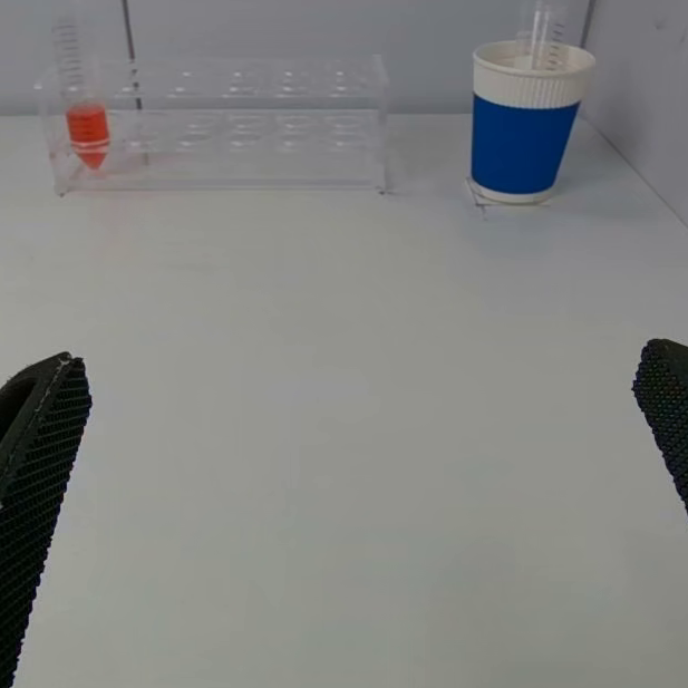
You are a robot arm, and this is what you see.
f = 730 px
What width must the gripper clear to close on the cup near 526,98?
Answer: 6.3 cm
